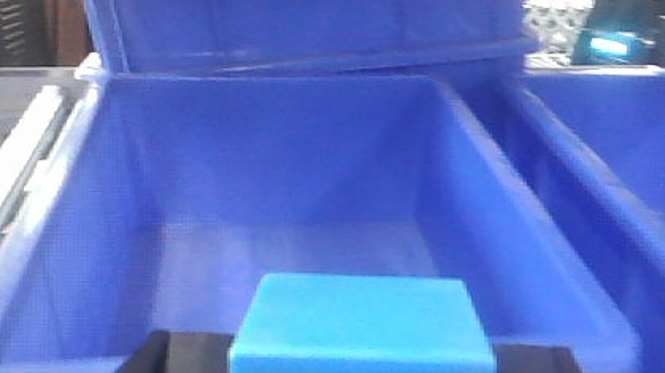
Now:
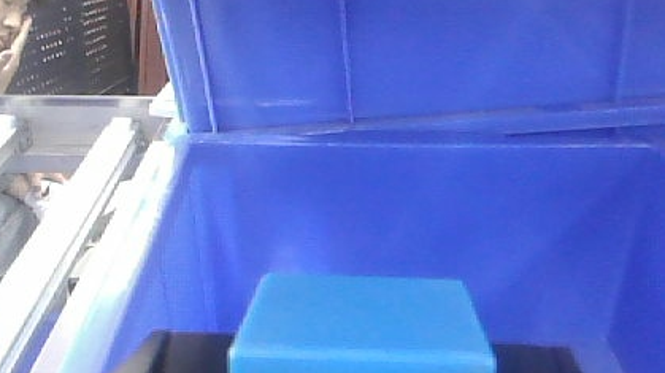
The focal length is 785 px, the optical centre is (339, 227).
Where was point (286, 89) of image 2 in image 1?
[178, 42]
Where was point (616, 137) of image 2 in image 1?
[408, 71]
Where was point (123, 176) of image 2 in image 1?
[53, 133]
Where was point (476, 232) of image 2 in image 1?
[319, 142]
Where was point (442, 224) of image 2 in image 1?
[294, 137]
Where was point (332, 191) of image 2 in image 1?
[215, 114]
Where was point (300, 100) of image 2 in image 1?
[189, 50]
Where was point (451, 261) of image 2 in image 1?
[303, 164]
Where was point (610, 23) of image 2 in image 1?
out of view
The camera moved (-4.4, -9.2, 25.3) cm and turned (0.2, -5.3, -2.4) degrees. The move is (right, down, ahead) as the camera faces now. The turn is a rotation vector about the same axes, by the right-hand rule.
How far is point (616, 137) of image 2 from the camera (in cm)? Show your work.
Match in image 1: (408, 71)
Lens distortion: small
Without the rotation = (408, 71) rotated by (-0.2, 5.3, 2.4) degrees = (488, 76)
Parallax in x = 488 - 616 = -128 px
Pixels from centre = 488 - 339 = 149 px
Depth = (focal length * move right - pixels from centre * move ahead) / parallax = (785 * (-4.4) - 149 * 25.3) / (-128) = (-3454 - 3769.7) / (-128) = -7223.7 / (-128) = 56.4 cm
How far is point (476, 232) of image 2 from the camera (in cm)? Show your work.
Match in image 1: (319, 142)
Lens distortion: small
Without the rotation = (319, 142) rotated by (-0.2, 5.3, 2.4) degrees = (395, 145)
Parallax in y = 145 - 232 = -87 px
Pixels from centre = 145 - 227 = -82 px
Depth = (focal length * move down - pixels from centre * move ahead) / parallax = (785 * (-9.2) - (-82) * 25.3) / (-87) = (-7222 - (-2074.6)) / (-87) = -5147.4 / (-87) = 59.2 cm
